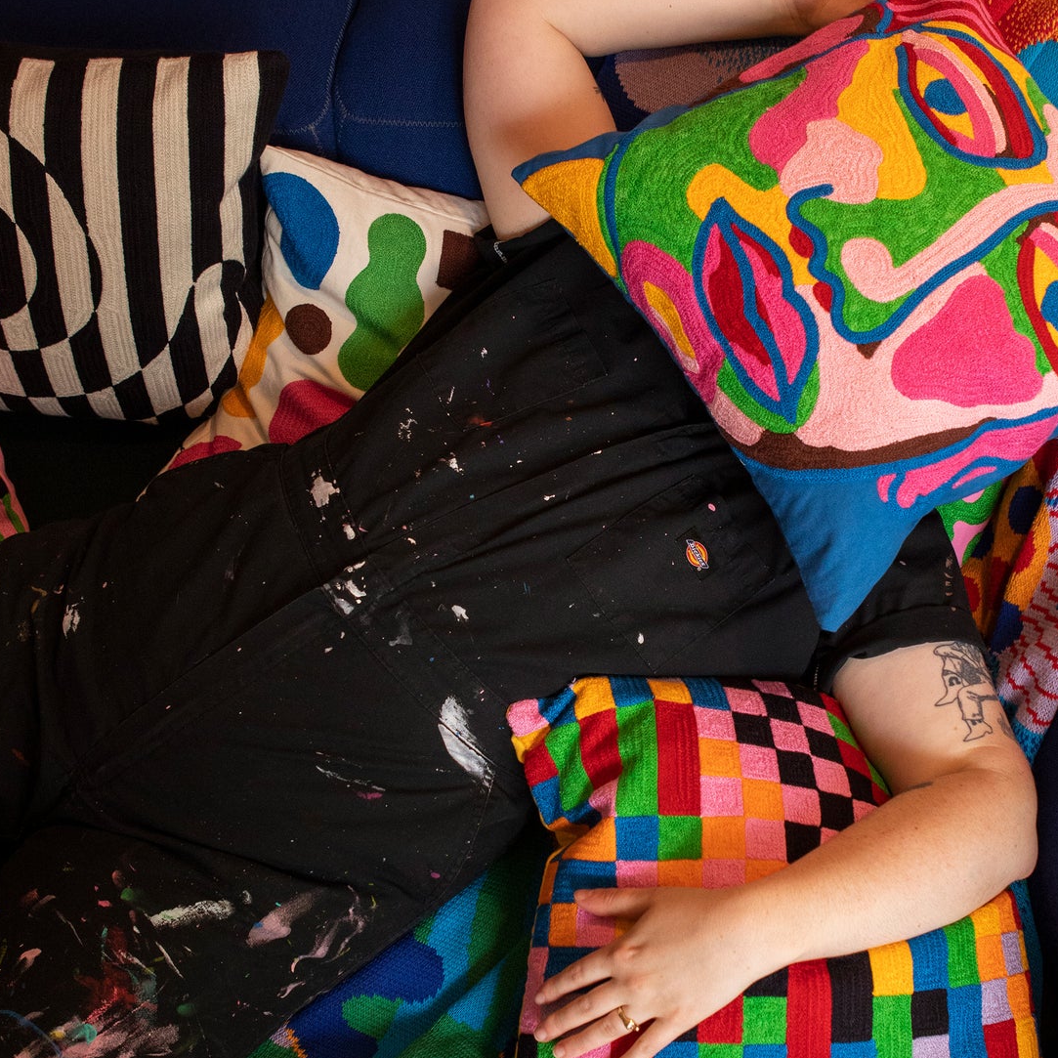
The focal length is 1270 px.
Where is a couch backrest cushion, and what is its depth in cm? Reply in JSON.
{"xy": [420, 53], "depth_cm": 137.5}
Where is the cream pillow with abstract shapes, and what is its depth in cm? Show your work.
Pixel: (335, 295)
Edges: (190, 461), (406, 187)
Size in the image = √((406 - 190)² + (461 - 187)²) = 349 px
Real size ≈ 37.3 cm
Distance = focal length × real size / size in the image = 1270 × 37.3 / 349 = 135.7 cm
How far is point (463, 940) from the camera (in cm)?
118.5
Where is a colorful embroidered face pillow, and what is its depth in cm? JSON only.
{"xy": [888, 275], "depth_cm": 100.1}
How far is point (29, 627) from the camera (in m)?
1.14
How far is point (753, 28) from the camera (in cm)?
130.1
